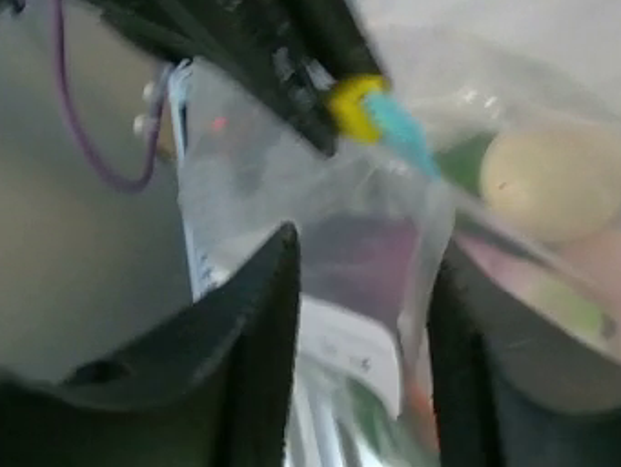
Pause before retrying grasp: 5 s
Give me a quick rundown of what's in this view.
Dark gripper parts reach in from the top and bottom over some clear, crinkled plastic. A pale rounded item and some green and pink areas sit on the right, and a purple cable loops down on the left against a grey background.
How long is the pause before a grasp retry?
5 s
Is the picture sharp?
No, it's quite blurry.
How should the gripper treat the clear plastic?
Pinch it gently and move slowly, since thin plastic can snag or tear.
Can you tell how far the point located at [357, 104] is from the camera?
around 132mm
